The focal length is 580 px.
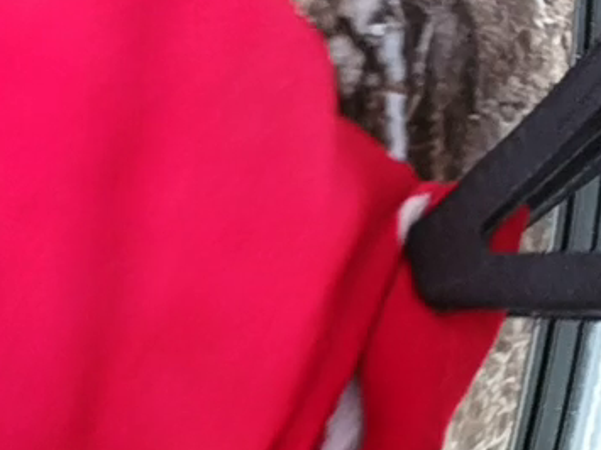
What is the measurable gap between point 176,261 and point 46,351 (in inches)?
0.85

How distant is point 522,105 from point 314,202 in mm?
89

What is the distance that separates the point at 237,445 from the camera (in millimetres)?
86

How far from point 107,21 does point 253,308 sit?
0.149ft

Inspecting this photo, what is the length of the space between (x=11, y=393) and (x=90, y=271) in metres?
0.018

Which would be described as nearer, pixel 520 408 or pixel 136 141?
pixel 136 141

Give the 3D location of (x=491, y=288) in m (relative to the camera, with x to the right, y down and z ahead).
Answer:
(0.033, 0.011, 0.096)

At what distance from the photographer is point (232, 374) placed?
3.32 inches

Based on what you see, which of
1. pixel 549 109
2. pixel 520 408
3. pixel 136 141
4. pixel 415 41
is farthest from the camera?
pixel 520 408

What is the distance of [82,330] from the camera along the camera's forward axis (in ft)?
0.221

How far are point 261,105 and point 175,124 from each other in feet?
0.045

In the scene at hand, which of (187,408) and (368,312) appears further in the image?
(368,312)

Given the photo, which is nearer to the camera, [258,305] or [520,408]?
[258,305]

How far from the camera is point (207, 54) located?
0.247 feet

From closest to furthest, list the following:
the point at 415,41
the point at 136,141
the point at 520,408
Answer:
1. the point at 136,141
2. the point at 415,41
3. the point at 520,408

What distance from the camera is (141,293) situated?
0.074 meters

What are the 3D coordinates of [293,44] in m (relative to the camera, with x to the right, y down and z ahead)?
(-0.001, -0.027, 0.085)

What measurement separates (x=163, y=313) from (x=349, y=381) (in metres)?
0.042

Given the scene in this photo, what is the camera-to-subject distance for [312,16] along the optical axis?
9.6 centimetres

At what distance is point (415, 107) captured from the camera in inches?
4.61

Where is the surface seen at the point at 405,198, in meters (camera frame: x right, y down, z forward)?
(0.020, -0.005, 0.110)

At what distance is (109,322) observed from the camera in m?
0.071

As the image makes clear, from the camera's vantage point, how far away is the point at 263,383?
0.290ft
